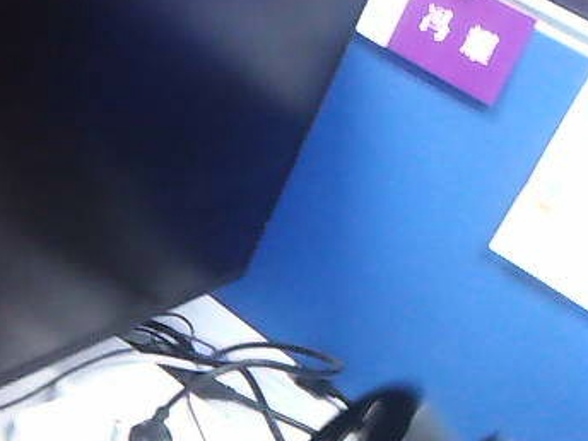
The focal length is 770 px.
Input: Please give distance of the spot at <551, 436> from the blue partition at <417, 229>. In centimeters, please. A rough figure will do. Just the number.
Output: 19
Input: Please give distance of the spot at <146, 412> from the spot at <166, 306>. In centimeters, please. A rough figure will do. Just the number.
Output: 14
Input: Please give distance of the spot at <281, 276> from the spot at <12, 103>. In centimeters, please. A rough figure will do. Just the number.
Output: 42
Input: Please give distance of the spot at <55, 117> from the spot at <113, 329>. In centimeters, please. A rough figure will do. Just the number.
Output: 19
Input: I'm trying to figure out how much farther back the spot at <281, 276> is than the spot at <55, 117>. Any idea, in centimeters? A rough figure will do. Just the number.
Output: 37
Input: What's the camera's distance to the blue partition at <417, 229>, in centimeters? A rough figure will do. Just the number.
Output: 62
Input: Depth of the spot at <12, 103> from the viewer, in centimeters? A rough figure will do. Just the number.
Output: 33
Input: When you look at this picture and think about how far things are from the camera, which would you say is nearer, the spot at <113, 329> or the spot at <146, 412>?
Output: spot at <113, 329>
